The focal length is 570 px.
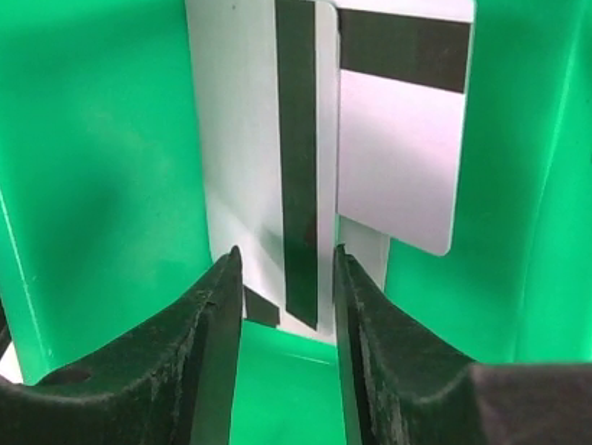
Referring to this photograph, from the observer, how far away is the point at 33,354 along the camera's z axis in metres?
0.129

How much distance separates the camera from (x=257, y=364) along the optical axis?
189 millimetres

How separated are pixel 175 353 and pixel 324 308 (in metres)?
0.072

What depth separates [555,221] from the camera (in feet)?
0.425

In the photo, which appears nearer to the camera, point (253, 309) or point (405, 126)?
point (405, 126)

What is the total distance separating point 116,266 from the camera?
5.50 inches

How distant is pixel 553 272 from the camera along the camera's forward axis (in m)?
0.128

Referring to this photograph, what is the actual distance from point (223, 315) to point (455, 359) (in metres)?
0.051

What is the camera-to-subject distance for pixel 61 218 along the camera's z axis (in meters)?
0.122

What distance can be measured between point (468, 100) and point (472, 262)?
4.7 centimetres

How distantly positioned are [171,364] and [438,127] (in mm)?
68

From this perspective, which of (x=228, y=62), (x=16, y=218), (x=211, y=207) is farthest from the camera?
(x=211, y=207)

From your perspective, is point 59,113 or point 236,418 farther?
point 236,418

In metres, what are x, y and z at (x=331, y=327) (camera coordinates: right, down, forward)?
(0.010, 0.028, 0.155)

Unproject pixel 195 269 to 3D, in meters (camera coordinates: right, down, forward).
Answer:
(-0.030, 0.014, 0.170)

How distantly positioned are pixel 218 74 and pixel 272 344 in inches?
3.76

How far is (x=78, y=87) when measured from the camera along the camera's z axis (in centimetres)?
11.8

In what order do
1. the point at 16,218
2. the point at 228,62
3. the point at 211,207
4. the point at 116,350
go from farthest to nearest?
the point at 211,207 > the point at 228,62 > the point at 16,218 > the point at 116,350

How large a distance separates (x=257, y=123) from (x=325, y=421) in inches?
3.69

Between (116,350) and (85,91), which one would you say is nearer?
(116,350)

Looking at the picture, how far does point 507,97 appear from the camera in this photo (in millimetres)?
136

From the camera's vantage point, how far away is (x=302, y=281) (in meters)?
0.153

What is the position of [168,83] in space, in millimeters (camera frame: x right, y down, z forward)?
(-32, -35, 140)
